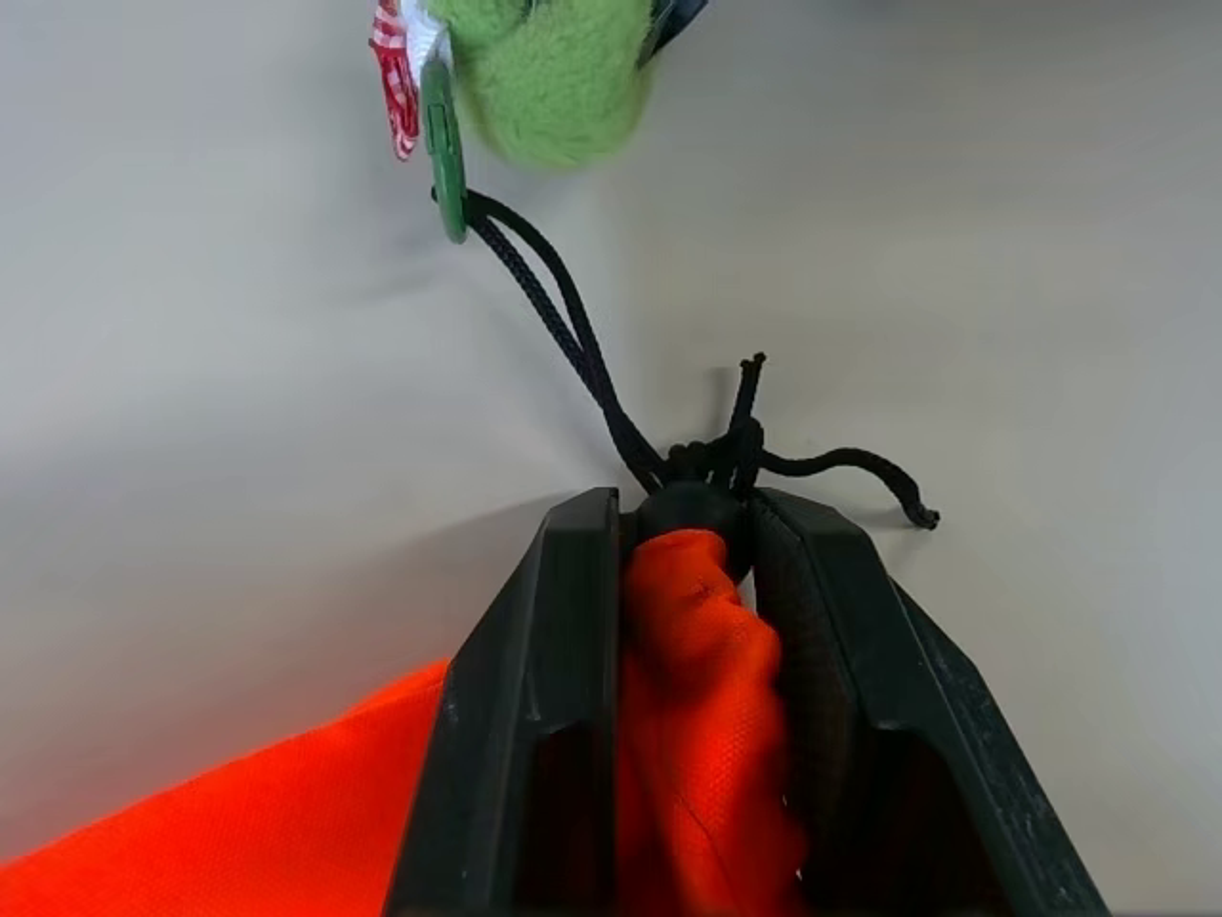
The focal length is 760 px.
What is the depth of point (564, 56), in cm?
10.0
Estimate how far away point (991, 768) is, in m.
0.058
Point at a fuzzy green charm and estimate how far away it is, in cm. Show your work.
Pixel: (554, 86)
Edges: (459, 84), (646, 84)
Size in pixels = 646 − 459 = 187 px
Real size ≈ 2.7 cm
Depth = focal length × real size / size in pixels = 760 × 2.7 / 187 = 11.0 cm
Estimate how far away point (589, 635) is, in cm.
6.5
